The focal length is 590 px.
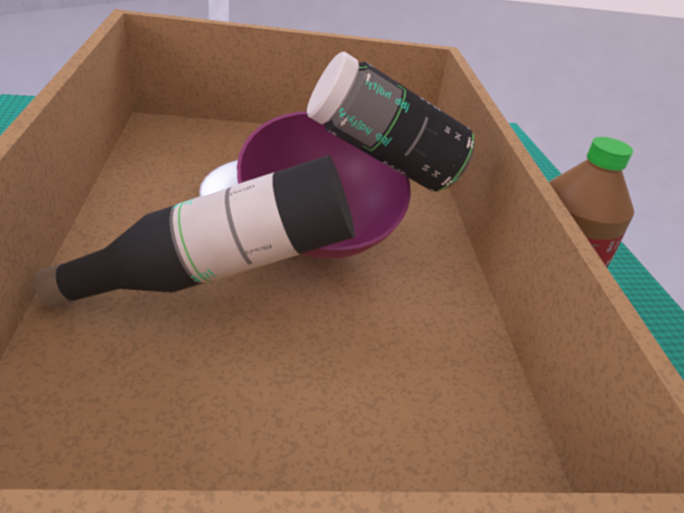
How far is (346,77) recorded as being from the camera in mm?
438

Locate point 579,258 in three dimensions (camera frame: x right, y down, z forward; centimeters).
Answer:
(15.4, 0.1, 38.0)

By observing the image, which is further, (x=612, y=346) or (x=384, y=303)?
(x=384, y=303)

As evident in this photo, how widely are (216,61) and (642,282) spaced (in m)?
0.526

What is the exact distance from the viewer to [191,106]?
2.380 feet

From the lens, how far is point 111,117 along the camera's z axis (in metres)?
0.634

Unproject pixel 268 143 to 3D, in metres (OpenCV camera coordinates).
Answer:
(-0.066, -0.101, 0.526)

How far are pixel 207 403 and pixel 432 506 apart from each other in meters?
0.208

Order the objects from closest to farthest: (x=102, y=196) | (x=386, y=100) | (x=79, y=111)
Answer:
1. (x=386, y=100)
2. (x=79, y=111)
3. (x=102, y=196)

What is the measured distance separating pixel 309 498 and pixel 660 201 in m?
2.372

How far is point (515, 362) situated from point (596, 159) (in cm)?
16.6

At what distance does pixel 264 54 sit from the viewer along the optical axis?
693 mm

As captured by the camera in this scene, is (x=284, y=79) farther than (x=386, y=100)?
Yes

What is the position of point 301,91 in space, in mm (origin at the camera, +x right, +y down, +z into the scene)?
(-50, -202, 723)

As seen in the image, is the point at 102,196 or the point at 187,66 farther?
the point at 187,66

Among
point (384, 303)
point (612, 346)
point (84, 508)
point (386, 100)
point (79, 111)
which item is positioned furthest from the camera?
point (79, 111)

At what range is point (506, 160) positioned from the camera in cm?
50.8

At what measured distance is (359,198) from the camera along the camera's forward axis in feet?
1.807

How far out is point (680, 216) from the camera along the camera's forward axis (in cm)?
215.4

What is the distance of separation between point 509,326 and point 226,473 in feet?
0.836

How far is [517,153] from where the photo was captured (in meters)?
0.490

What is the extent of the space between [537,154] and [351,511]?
0.662 meters

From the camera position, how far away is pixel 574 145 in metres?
2.554
